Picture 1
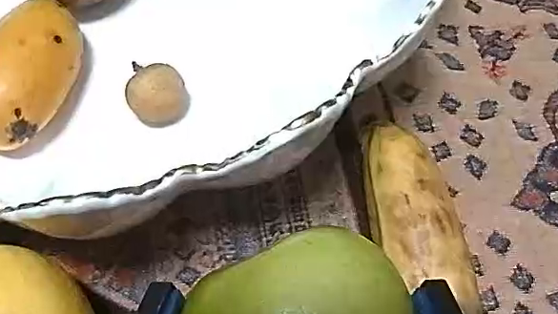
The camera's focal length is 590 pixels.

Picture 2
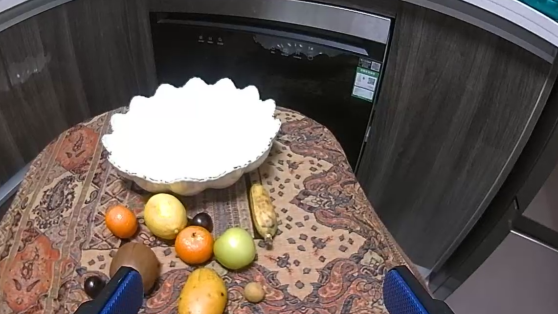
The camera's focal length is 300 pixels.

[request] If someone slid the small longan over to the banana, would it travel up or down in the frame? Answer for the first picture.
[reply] down
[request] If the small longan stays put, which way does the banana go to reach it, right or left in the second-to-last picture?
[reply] left
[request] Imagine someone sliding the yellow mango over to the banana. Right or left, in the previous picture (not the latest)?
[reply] right
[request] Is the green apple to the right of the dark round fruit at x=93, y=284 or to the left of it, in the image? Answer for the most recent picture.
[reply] right
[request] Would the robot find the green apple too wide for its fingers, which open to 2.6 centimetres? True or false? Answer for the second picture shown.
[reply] true
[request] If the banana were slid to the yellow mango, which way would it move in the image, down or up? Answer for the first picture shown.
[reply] up
